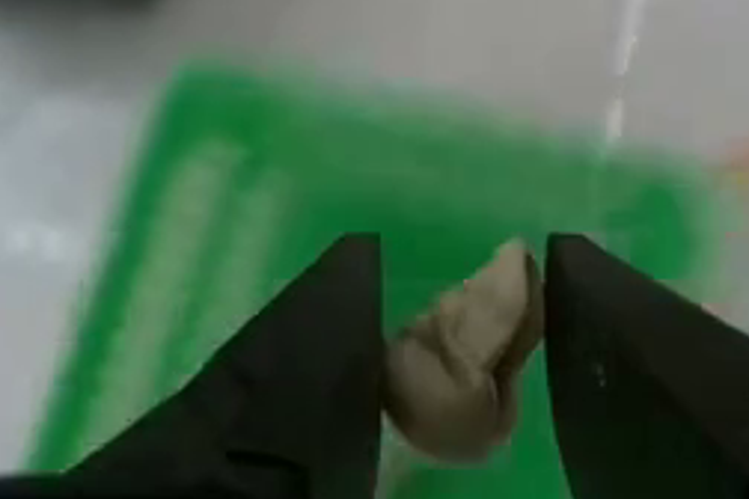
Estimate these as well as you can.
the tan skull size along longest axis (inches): 0.9
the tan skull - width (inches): 0.5
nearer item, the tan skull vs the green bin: tan skull
